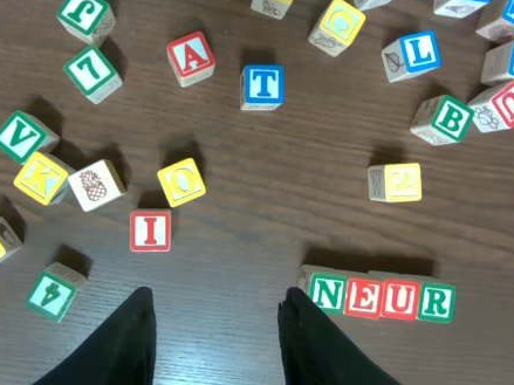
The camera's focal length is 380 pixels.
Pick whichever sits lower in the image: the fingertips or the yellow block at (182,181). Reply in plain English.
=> The fingertips are lower in the image.
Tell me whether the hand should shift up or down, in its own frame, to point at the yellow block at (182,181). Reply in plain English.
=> In the gripper's frame, pointing straight at the yellow block at (182,181) requires the gripper to move down.
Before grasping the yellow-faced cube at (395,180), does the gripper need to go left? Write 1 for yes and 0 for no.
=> 0
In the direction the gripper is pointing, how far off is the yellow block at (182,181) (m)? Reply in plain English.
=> Ignoring sideways offset, the yellow block at (182,181) is ahead of the fingertips along the gripper's axis by 0.187 m.
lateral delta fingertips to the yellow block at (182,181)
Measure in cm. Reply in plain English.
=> Measured sideways from the fingers, the position of the yellow block at (182,181) is 2.4 cm left.
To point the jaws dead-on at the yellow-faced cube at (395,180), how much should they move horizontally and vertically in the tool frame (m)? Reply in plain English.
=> Aligning the claw with the yellow-faced cube at (395,180) in the gripper's own frame takes 0.144 m right and 0.065 m down.
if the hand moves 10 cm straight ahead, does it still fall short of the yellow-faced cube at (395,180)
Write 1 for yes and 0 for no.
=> 1
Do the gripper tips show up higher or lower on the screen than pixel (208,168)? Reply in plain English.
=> The gripper tips are lower in the image.
